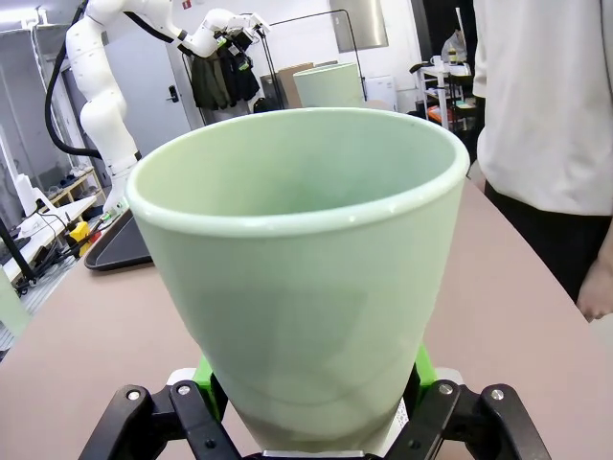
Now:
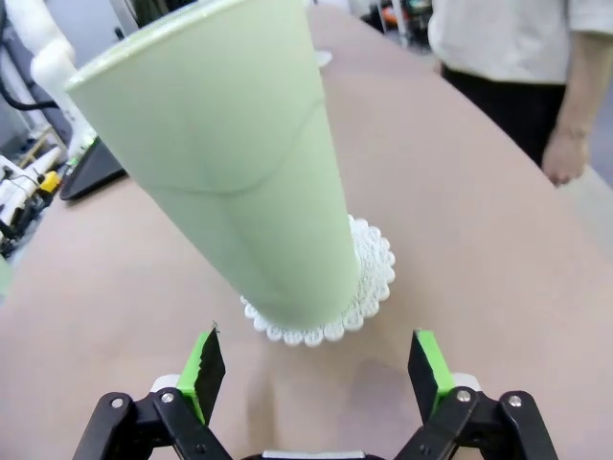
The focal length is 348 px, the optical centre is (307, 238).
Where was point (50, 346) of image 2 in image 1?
[50, 423]
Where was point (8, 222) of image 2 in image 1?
[29, 259]
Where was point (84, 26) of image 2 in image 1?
[141, 77]
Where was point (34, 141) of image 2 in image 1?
[75, 178]
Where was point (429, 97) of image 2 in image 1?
[478, 237]
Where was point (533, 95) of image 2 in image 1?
[577, 226]
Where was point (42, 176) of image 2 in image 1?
[73, 225]
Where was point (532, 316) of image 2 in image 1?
out of view
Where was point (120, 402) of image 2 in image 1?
on the gripper
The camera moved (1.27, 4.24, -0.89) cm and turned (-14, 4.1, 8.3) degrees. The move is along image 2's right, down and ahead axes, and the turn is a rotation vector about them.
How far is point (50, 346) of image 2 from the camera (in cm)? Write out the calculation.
Match in image 1: (50, 423)
Lens distortion: too large to triangulate
Depth by eye: about 24.3 cm
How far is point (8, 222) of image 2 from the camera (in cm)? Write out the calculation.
Match in image 1: (29, 259)
Lens distortion: too large to triangulate
Depth by eye: about 78.5 cm
